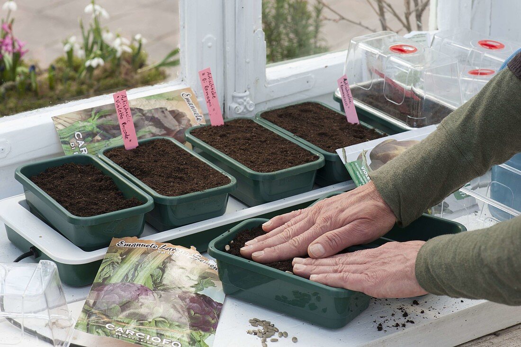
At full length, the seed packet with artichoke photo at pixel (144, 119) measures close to 0.18 meters.
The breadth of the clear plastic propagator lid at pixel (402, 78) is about 0.11 meters.
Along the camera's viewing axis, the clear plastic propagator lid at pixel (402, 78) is 1.26 meters out.
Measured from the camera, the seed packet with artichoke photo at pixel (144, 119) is 1.20 meters away.
